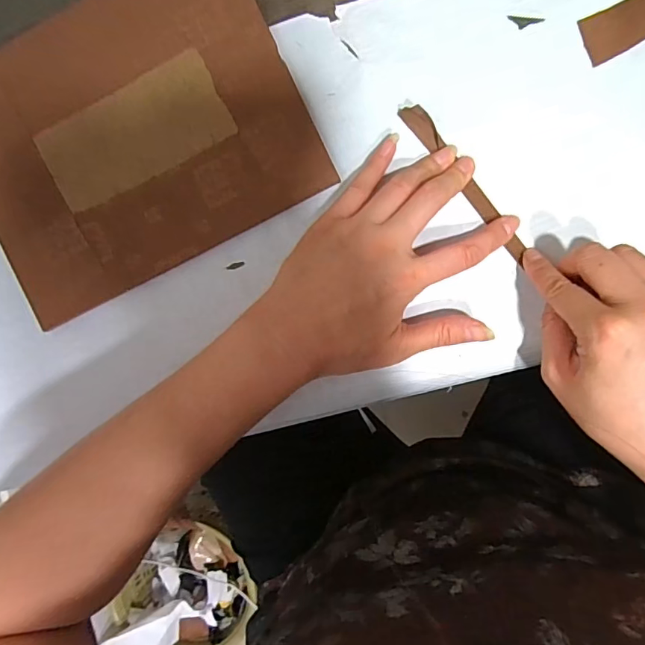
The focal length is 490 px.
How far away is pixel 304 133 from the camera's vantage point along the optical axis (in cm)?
32.7

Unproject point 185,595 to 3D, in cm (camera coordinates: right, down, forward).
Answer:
(-24.0, 48.9, 87.7)

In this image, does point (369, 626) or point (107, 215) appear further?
point (107, 215)

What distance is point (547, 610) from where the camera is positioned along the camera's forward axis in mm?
224

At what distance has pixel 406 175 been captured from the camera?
0.976 ft

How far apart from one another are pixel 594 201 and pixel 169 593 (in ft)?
3.04

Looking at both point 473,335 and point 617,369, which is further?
point 473,335

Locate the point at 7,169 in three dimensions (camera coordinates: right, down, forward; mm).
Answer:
(-216, -106, 362)

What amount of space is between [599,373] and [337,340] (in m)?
0.14

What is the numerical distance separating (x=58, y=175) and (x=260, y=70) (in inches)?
6.17

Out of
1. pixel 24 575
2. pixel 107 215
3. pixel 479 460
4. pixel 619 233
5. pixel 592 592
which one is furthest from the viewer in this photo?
pixel 479 460

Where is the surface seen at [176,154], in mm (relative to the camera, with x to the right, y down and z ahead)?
(-96, -112, 339)

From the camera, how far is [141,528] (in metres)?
0.27

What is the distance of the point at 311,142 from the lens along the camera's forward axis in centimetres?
32.7

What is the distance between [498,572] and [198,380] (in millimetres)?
199

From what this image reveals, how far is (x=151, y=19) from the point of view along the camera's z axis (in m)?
0.35

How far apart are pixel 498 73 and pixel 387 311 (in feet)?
0.57

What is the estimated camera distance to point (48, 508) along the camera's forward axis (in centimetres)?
26.2

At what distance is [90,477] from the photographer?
0.27 m

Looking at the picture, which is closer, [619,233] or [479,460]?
[619,233]

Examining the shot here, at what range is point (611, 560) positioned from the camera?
0.868 ft

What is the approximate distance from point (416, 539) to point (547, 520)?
0.301 ft

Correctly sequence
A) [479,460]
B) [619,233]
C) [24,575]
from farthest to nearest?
1. [479,460]
2. [619,233]
3. [24,575]
